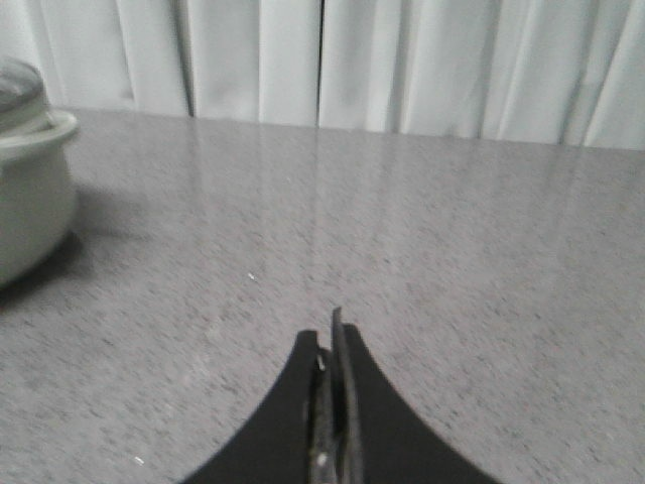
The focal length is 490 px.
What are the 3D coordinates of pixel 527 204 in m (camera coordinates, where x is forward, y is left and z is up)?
(0.544, -0.227, 0.029)

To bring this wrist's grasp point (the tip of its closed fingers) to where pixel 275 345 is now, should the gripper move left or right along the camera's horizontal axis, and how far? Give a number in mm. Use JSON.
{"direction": "left", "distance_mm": 33}

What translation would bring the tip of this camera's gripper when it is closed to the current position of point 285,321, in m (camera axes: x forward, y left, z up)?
(0.243, 0.027, -0.034)

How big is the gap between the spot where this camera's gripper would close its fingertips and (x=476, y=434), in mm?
203

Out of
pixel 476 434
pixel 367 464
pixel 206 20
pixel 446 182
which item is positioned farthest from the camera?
pixel 206 20

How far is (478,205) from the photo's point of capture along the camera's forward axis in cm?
53.7

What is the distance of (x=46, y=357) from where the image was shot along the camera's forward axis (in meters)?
0.320

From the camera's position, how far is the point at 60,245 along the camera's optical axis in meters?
0.437

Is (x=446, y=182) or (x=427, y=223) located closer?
(x=427, y=223)

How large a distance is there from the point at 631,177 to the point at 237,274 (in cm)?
51.2

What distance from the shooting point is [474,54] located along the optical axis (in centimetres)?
67.5

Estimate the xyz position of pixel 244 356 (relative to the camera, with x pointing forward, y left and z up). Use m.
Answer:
(0.327, 0.049, -0.083)

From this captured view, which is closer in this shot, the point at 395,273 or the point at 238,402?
the point at 238,402

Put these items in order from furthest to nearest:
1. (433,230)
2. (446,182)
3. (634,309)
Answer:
1. (446,182)
2. (433,230)
3. (634,309)

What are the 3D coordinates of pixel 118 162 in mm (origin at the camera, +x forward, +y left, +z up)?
(605, 243, 82)

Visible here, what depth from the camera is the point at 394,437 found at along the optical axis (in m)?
0.071

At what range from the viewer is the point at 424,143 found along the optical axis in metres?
0.707

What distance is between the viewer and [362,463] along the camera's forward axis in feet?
0.215

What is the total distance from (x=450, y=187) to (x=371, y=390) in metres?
0.519

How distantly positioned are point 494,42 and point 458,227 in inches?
12.60

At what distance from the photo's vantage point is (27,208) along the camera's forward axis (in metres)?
0.356

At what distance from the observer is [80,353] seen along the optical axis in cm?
32.5

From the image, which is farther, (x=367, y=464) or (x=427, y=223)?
(x=427, y=223)

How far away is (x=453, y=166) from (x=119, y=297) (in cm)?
43.2

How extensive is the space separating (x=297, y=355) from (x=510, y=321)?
0.311 metres

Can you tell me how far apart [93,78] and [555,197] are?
0.673 m

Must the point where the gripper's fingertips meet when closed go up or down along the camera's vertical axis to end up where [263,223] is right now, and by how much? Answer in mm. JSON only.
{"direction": "up", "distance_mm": 39}
